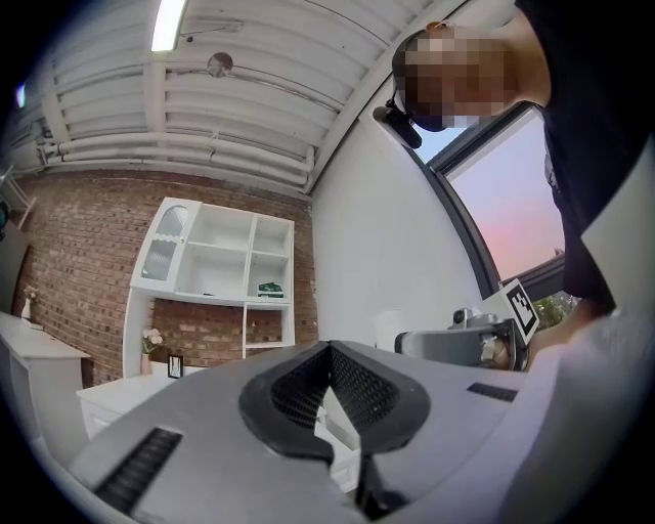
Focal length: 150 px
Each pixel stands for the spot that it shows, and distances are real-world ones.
**Question:** distance the spot at pixel (318,194) and the spot at pixel (290,310)
Roughly is fine. Reply in plain English.
**Answer:** Measured in 3D, the distance from the spot at pixel (318,194) to the spot at pixel (290,310) is 133 centimeters.

**Question:** depth of the spot at pixel (264,226) relative to the spot at pixel (290,310), how much more
Roughly is fine. Reply in plain English.
**Answer:** The spot at pixel (264,226) sits deeper in the scene than the spot at pixel (290,310), by 25 centimeters.

**Question:** Depth estimate for the spot at pixel (387,272), please. Roughly is fine. Reply in plain English.
**Answer:** The spot at pixel (387,272) sits 77 centimeters from the camera.

**Question:** camera to the spot at pixel (406,232) distance pls
Roughly is fine. Reply in plain English.
**Answer:** The spot at pixel (406,232) appears at a camera distance of 69 centimeters.

**Question:** Give me the range from the camera to the spot at pixel (318,194). Roughly is fine. Reply in plain English.
**Answer:** The picture puts the spot at pixel (318,194) at a depth of 170 centimeters.

**Question:** If you stretched a string from the spot at pixel (246,141) straight to the spot at pixel (406,232), how long would it be? Roughly is fine. Reply in plain English.
**Answer:** The segment joining the spot at pixel (246,141) and the spot at pixel (406,232) has a length of 187 centimeters.

